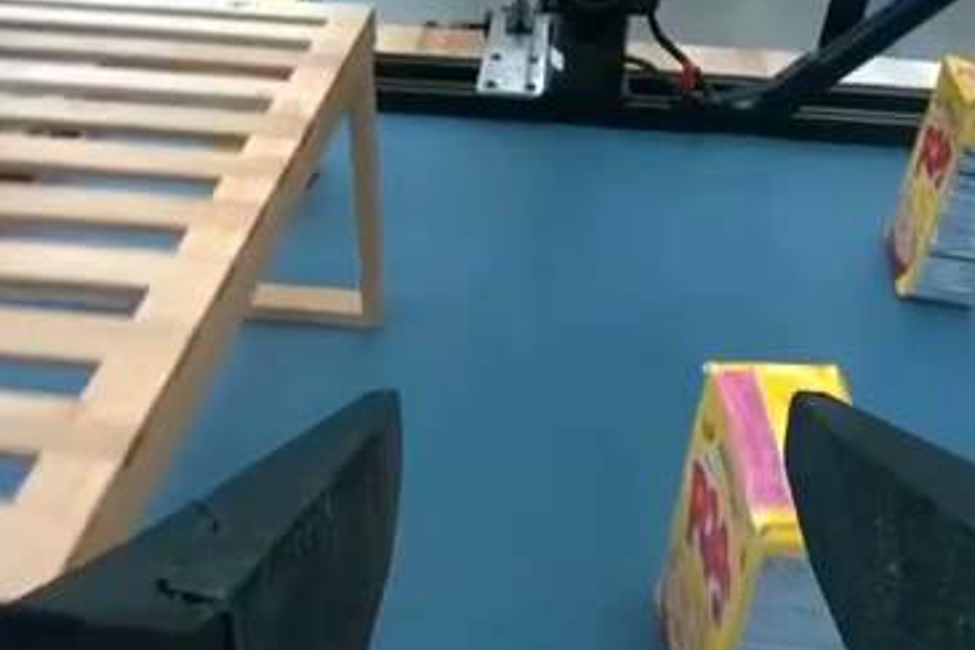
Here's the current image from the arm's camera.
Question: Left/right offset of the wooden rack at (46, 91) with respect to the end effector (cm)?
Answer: left 17.6 cm

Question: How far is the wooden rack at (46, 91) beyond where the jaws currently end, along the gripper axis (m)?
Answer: 0.206 m

